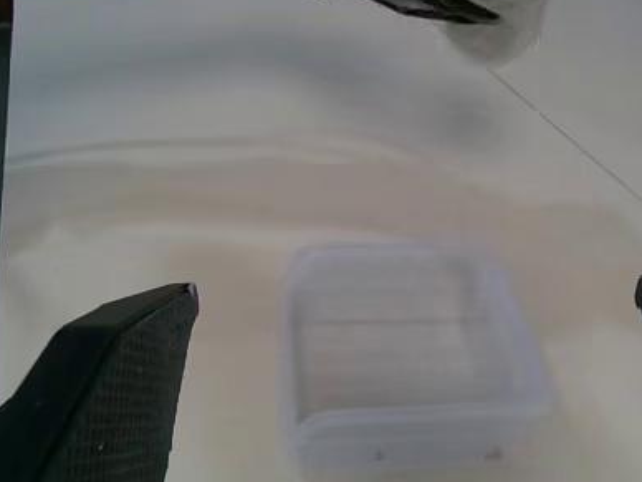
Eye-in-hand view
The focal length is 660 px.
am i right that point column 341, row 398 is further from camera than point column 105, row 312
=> yes
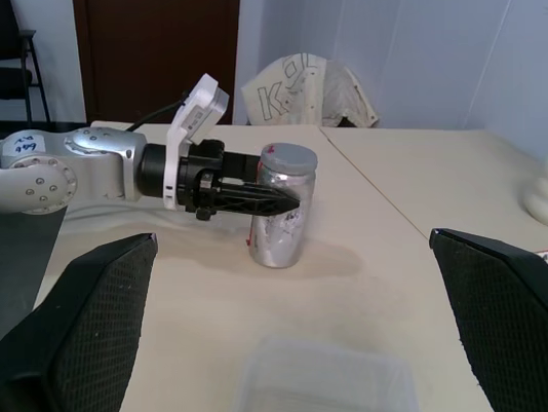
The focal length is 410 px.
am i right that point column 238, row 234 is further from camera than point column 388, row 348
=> yes
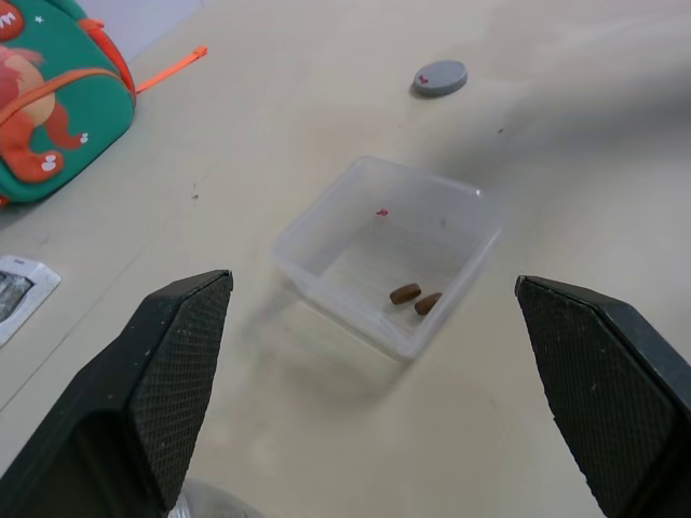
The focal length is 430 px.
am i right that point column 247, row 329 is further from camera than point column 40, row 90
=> no
